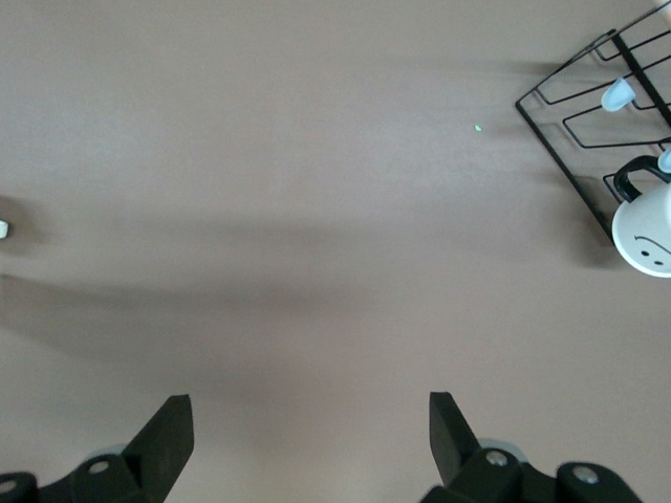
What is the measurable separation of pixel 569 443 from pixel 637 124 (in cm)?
42.5

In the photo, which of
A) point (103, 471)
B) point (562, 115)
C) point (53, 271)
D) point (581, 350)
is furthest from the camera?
point (53, 271)

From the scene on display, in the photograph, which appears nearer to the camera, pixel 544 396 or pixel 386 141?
pixel 386 141

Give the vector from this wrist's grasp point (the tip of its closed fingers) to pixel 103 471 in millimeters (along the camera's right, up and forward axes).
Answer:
(-49, 4, -62)

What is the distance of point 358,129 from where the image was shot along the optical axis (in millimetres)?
509

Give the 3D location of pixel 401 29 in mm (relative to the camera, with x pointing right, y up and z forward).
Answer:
(76, 270, 487)

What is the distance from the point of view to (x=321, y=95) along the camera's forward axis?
506 millimetres

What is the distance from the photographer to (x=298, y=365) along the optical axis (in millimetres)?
566

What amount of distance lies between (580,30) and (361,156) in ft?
0.965

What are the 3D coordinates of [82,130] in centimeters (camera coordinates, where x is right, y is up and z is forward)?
(-34.2, 16.4, 53.7)

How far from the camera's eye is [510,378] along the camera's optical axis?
1.788 feet

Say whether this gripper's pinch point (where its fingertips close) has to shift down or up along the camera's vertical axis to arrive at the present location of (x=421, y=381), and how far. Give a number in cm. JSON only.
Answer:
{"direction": "down", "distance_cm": 11.7}

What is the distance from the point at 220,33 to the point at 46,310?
1.507 ft

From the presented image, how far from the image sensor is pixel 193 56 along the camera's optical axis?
0.510 metres

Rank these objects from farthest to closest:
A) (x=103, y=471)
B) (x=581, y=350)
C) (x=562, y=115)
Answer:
1. (x=581, y=350)
2. (x=562, y=115)
3. (x=103, y=471)

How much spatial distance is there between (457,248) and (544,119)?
0.616 ft

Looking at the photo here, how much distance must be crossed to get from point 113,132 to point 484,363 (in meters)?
0.584

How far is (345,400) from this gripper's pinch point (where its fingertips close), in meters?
0.431

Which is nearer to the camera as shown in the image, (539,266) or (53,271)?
(539,266)

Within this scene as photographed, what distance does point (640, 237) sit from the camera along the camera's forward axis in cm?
39.6

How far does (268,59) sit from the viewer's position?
0.504 m

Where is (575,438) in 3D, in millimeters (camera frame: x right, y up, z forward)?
(325, -254, 551)

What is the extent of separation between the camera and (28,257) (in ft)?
1.873

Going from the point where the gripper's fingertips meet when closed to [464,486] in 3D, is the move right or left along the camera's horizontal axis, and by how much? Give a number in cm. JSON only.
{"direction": "right", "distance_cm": 4.0}

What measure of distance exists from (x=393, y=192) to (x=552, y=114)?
0.212 meters

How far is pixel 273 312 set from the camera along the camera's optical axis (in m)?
0.556

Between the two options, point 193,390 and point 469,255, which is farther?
point 193,390
